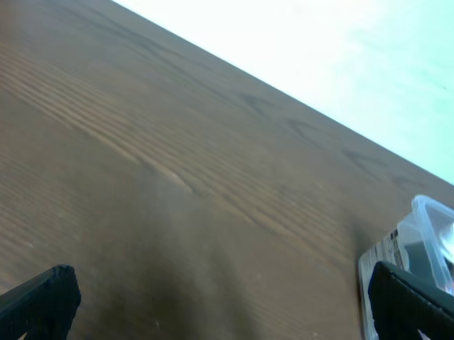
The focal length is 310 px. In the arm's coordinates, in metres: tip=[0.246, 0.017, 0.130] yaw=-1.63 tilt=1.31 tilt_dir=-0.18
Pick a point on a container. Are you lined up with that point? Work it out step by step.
Container: at (410, 248)
Spot straight below the gripper: below the image
Gap right in the image: about 0.211 m
Gap up in the image: about 0.103 m
Image right, in the arm's axes = (cos(yaw), sin(yaw)) = (cos(-1.63), sin(-1.63)) = (-0.059, -0.998)
Image up, in the arm's axes = (-sin(yaw), cos(yaw)) = (0.998, -0.059)
Move = gap right * image right + gap up * image up = 0.211 * (-0.059, -0.998) + 0.103 * (0.998, -0.059) = (0.090, -0.217) m
New position = tip + move = (0.246, 0.017) + (0.090, -0.217) = (0.336, -0.200) m
Distance to move = sqrt(0.090^2 + (-0.217)^2) = 0.235 m
Lined up (within 0.02 m)? 0.235 >= 0.02, so no
